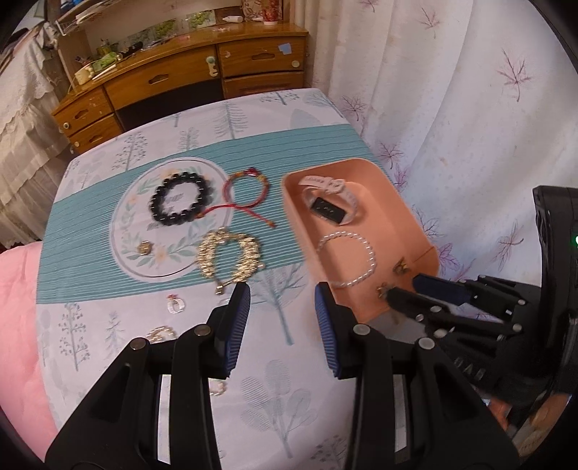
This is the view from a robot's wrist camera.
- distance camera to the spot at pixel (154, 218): 10 in
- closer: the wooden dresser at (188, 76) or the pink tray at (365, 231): the pink tray
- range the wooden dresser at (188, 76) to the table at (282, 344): 37 in
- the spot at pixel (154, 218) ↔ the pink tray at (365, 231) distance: 11 in
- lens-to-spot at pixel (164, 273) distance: 9 in
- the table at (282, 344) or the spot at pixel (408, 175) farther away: the spot at pixel (408, 175)
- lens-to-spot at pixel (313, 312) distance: 9 in
